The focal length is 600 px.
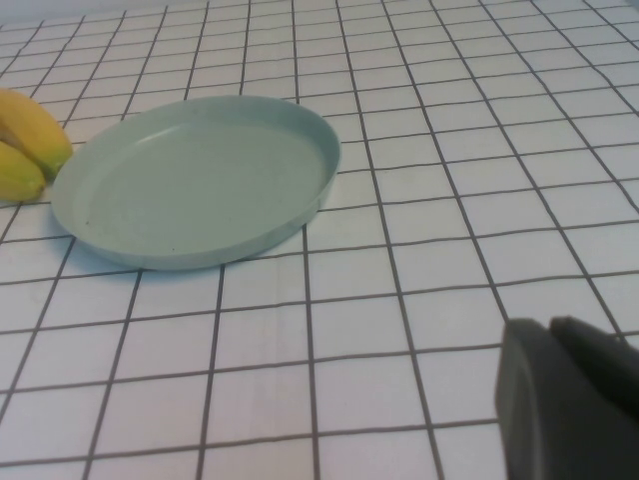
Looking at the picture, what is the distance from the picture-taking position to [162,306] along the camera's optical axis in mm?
348

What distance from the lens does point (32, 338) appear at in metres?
0.338

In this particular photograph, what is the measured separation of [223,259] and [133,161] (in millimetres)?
156

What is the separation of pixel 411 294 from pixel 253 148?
198 mm

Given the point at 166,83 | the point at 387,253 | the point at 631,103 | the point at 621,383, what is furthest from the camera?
the point at 166,83

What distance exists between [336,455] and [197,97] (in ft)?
1.313

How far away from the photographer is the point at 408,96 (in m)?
0.528

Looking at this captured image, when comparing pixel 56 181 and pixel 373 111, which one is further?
pixel 373 111

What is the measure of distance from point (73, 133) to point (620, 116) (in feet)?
1.469

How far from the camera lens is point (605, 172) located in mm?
412

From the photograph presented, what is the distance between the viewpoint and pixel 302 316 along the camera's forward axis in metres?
0.331

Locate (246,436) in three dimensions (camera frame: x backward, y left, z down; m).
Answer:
(-0.276, 0.032, 0.083)

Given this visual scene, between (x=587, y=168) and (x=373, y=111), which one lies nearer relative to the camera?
(x=587, y=168)

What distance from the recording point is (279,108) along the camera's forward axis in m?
0.493

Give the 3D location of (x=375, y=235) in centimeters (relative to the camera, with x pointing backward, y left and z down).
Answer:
(-38.1, -3.7, -1.1)

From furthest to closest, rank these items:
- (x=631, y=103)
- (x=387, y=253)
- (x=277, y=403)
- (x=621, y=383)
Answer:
(x=631, y=103)
(x=387, y=253)
(x=277, y=403)
(x=621, y=383)

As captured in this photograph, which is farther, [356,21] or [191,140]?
[356,21]

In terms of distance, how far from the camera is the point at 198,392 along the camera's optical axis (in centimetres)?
29.7

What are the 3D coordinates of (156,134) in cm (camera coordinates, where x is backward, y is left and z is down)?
(-49.3, 13.1, -9.6)

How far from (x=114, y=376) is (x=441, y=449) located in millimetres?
166

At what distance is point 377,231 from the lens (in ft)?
1.261

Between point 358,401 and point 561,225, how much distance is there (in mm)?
179

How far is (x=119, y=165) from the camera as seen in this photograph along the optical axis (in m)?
0.462
